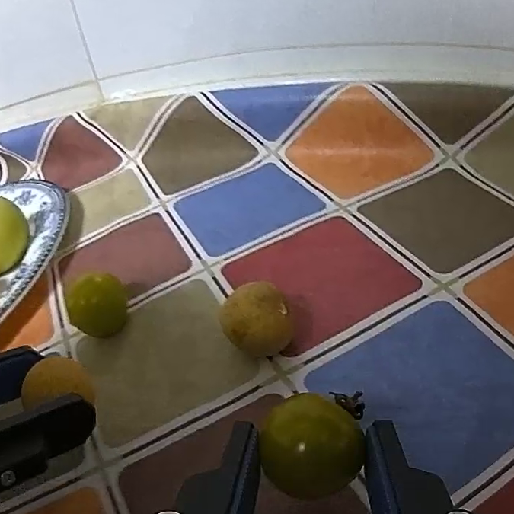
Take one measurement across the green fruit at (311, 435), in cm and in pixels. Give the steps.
True span ≈ 2.8 cm
Opposite edges: (310, 392), (313, 499)
Apparent span = sqrt((313 - 310)^2 + (499 - 392)^2) = 107 px
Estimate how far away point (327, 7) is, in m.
0.245
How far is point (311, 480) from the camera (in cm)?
10.9
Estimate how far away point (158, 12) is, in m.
0.259
